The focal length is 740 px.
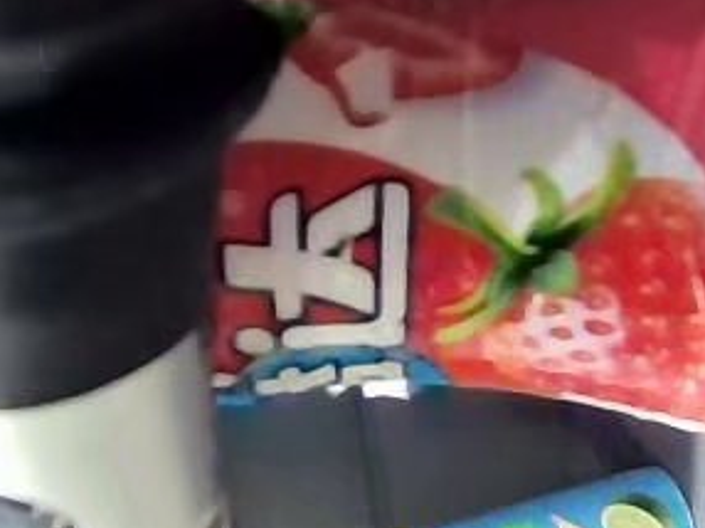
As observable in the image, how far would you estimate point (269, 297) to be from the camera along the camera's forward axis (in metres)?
0.087

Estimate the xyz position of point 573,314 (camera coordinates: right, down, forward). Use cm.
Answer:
(2.5, 0.6, 8.7)

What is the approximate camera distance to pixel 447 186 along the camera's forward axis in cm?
8.3

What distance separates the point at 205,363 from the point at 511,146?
40mm

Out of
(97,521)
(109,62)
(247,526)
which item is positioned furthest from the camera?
(247,526)

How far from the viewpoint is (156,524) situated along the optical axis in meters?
0.076

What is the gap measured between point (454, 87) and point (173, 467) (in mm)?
49

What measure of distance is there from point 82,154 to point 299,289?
0.038 metres

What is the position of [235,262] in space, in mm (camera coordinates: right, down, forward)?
(-13, 0, 85)

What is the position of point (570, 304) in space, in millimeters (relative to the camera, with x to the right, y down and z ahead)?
(25, 5, 86)

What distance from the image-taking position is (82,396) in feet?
0.215

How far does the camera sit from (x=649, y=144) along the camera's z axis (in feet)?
0.266

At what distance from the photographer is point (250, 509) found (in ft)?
2.183

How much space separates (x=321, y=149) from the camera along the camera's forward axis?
0.268 ft

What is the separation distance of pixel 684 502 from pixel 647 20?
49.1 cm

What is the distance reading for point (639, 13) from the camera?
0.080 m

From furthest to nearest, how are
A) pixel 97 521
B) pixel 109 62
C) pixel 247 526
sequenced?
1. pixel 247 526
2. pixel 97 521
3. pixel 109 62

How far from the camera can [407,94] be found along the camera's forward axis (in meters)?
0.081

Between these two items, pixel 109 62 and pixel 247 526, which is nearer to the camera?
pixel 109 62

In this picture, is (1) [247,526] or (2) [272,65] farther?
(1) [247,526]

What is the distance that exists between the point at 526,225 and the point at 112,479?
0.165 ft

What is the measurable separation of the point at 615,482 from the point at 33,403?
0.515m

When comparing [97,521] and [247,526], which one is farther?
[247,526]
